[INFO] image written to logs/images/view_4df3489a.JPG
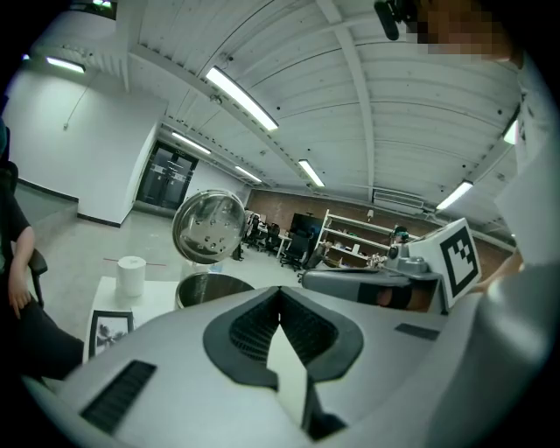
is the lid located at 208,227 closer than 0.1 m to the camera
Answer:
no
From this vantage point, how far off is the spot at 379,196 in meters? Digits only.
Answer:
2.93
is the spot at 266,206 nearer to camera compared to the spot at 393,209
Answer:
no
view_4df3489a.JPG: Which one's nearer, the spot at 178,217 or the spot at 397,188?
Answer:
spot at 178,217
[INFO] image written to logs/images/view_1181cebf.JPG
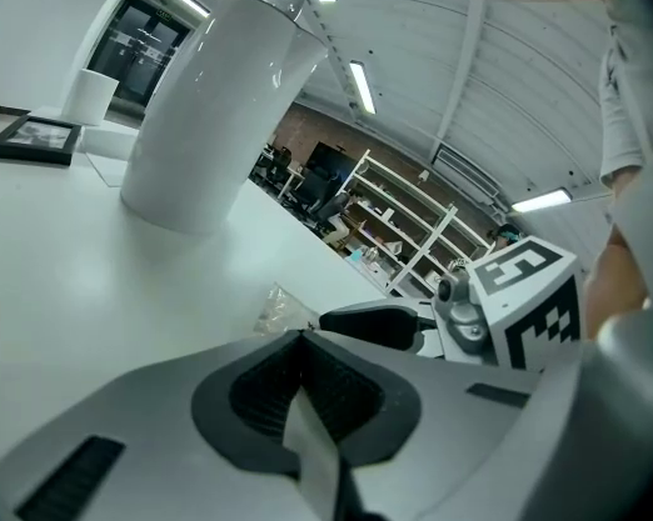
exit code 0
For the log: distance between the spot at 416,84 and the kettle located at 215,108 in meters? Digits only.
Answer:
3.28
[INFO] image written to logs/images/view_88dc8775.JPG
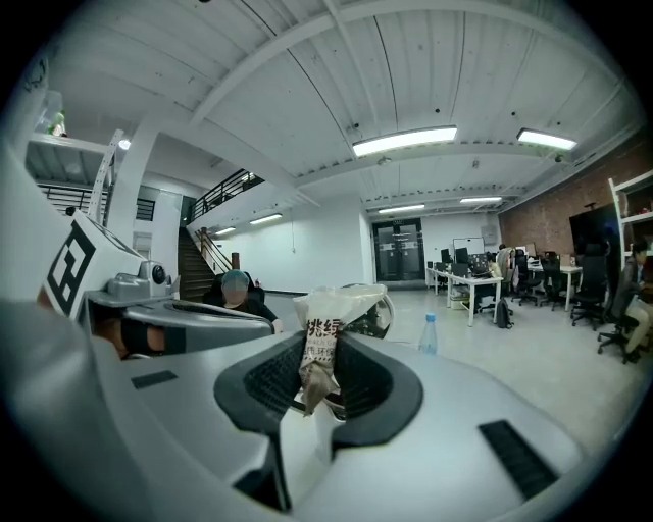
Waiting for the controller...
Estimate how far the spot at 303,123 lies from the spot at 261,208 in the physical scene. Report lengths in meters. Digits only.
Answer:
2.94
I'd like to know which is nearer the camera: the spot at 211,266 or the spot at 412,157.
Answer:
spot at 412,157
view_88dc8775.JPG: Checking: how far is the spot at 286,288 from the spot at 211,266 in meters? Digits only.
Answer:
2.64
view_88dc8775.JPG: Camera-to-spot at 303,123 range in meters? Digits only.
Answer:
1.54
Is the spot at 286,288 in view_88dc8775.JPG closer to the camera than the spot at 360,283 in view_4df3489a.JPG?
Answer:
no
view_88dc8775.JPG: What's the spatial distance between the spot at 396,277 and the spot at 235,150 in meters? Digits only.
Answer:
5.50
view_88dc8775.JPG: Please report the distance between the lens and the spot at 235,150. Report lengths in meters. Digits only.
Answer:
1.70
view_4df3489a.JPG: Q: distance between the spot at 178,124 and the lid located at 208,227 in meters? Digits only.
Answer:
4.51
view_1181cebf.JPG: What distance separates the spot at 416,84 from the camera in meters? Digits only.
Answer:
1.93
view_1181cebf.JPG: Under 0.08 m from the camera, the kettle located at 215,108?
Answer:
no
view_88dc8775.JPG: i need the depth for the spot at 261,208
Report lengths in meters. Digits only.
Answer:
4.06
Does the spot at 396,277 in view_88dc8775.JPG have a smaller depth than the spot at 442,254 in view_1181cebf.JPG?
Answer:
no
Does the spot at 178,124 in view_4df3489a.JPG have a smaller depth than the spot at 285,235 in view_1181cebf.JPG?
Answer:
no
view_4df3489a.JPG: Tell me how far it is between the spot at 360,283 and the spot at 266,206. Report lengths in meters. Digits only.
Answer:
5.42
